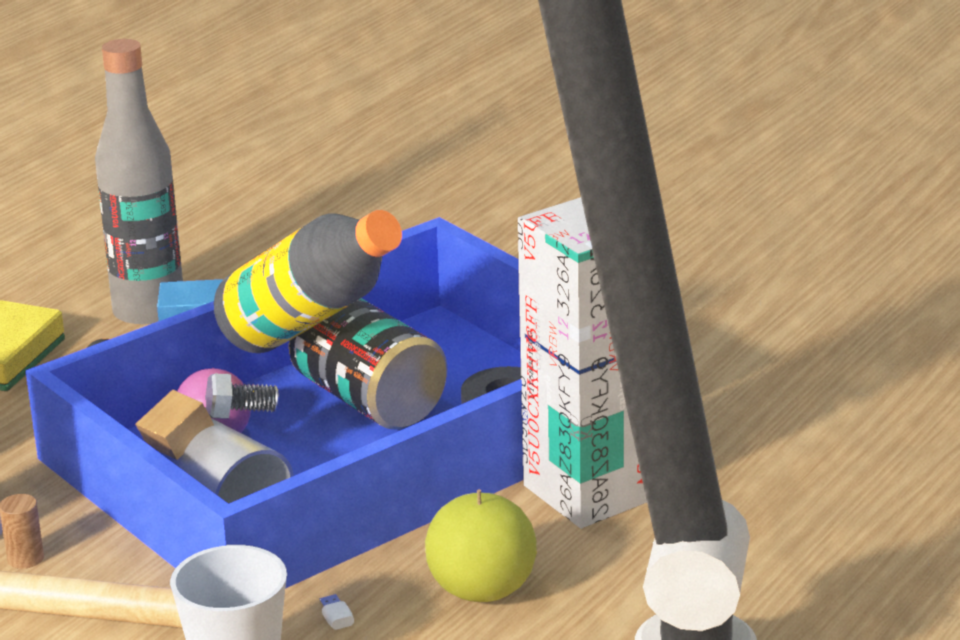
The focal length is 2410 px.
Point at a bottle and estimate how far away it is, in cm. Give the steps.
Location: (304, 279)
Endpoints: (285, 238), (333, 313)
Size in the image = √((333 - 285)² + (313 - 238)²) = 89 px
Physical size ≈ 6.4 cm
Distance = focal length · physical size / size in the image = 2410 · 6.4 / 89 = 173.3 cm
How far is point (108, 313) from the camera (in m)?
1.98
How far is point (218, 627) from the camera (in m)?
1.48
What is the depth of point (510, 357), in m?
1.89
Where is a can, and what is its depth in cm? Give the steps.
Location: (373, 364)
Endpoints: (316, 324), (436, 402)
Size in the image = √((436 - 316)² + (402 - 324)²) = 143 px
Physical size ≈ 10.8 cm
Distance = focal length · physical size / size in the image = 2410 · 10.8 / 143 = 182.0 cm
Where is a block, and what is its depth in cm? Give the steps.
Location: (174, 424)
Endpoints: (151, 446), (199, 401)
Size in the image = √((199 - 151)² + (446 - 401)²) = 66 px
Physical size ≈ 4.6 cm
Distance = focal length · physical size / size in the image = 2410 · 4.6 / 66 = 168.0 cm
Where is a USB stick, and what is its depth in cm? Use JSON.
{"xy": [336, 612], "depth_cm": 158.3}
